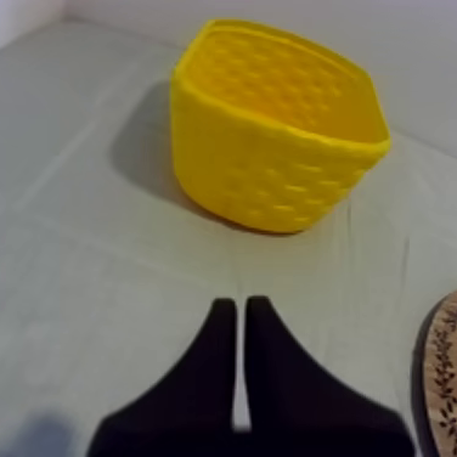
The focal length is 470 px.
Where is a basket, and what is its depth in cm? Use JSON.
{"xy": [281, 136], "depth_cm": 34.1}
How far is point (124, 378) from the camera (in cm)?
29.7
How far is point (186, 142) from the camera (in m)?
0.376
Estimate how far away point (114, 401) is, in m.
0.282
